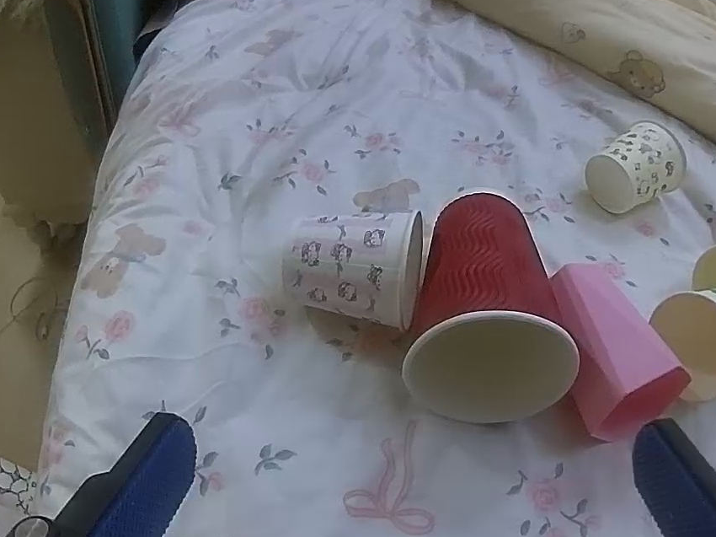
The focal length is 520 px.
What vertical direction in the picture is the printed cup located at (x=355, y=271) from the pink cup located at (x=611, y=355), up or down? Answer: up
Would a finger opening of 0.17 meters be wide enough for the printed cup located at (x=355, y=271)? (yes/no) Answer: Yes.
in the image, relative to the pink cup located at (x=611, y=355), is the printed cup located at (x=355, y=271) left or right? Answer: left
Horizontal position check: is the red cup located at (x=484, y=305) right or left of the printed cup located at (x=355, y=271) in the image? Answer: right
